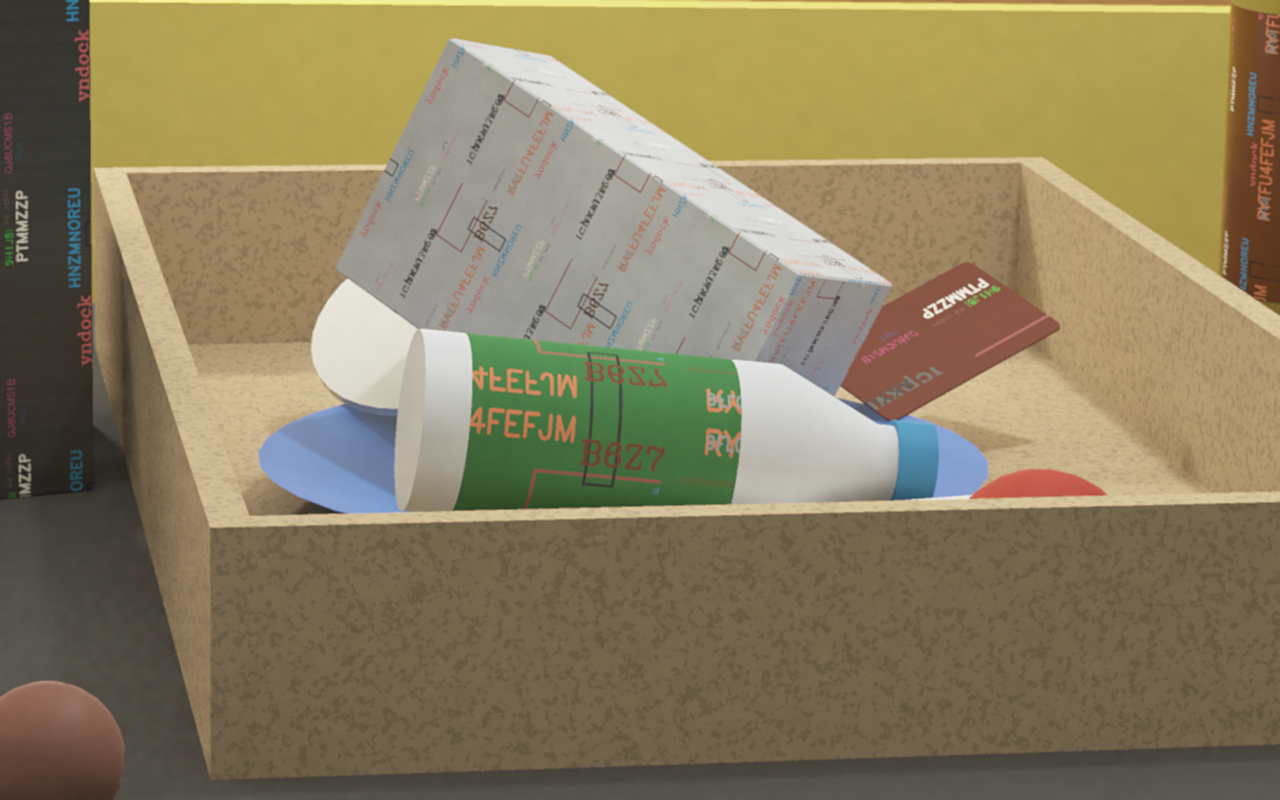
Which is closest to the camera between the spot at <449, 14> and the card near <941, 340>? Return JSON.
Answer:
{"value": "card near <941, 340>"}
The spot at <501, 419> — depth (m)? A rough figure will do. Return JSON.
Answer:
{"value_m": 1.5}
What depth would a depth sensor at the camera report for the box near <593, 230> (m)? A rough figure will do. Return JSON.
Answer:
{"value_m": 1.6}
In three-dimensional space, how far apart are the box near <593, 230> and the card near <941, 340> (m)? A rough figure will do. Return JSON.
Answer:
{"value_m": 0.2}
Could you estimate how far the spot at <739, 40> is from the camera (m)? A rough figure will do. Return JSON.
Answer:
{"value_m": 2.1}
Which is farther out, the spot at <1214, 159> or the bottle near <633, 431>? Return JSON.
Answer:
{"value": "spot at <1214, 159>"}
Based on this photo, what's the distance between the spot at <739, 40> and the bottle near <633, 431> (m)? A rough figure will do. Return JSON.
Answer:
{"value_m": 0.6}
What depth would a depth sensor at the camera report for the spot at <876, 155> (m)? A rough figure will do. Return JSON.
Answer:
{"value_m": 2.1}
